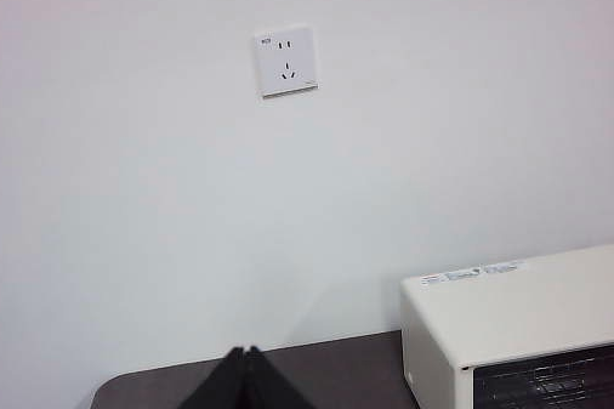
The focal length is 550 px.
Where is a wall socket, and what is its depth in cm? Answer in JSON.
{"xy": [285, 52], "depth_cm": 82.2}
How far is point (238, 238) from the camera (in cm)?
94.6
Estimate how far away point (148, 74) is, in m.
0.83
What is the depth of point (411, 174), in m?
0.91
